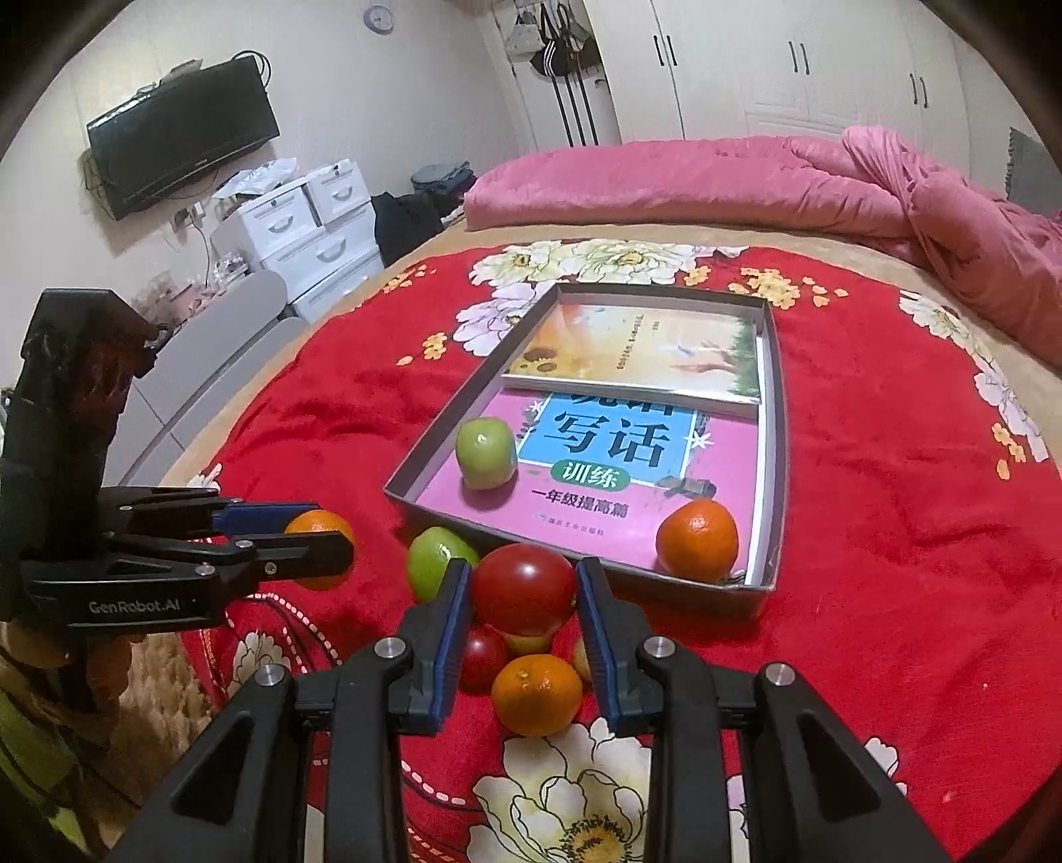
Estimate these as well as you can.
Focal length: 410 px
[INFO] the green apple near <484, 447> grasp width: 3.6 centimetres
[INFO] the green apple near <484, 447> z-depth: 24.3 centimetres
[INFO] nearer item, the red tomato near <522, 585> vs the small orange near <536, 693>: The red tomato
